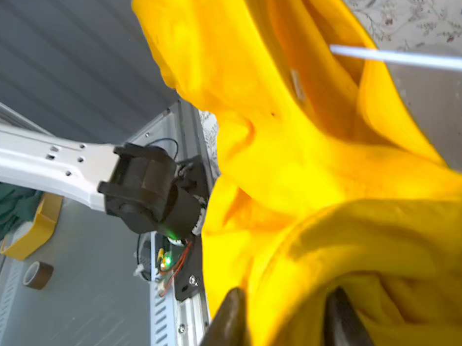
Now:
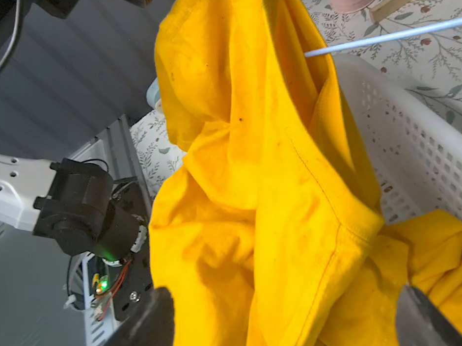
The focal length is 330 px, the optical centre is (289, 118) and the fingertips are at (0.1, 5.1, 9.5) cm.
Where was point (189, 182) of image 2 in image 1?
[237, 184]
